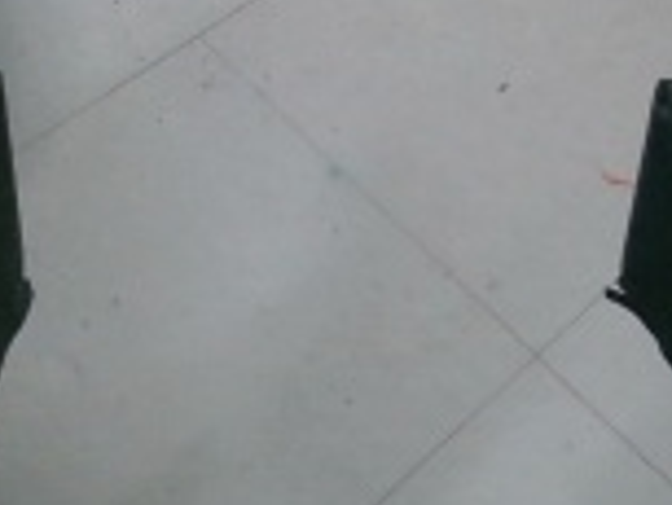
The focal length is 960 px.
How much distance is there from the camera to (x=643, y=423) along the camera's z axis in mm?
165

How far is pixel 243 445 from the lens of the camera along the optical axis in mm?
157

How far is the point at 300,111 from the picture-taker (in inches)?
7.45

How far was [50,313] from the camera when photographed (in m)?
0.17

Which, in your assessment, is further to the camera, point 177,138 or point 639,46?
point 639,46

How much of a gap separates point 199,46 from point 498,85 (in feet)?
0.20

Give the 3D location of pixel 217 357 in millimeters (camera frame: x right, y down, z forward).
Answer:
(-21, 18, 164)

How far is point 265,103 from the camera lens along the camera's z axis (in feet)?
0.62

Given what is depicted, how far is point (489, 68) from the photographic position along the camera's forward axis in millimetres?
198

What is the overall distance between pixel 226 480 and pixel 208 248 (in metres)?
0.04

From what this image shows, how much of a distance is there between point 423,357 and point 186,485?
0.05 metres

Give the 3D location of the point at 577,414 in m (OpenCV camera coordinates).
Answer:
(0.040, 0.027, 0.165)

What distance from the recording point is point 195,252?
173 millimetres

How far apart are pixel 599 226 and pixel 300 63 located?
67 millimetres

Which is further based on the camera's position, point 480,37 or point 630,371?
point 480,37

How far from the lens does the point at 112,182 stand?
0.585ft

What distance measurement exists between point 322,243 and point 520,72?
5.8cm

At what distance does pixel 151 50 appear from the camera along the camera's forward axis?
19.3cm

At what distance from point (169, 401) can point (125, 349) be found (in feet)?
0.04

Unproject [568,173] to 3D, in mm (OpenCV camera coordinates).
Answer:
(44, -15, 187)
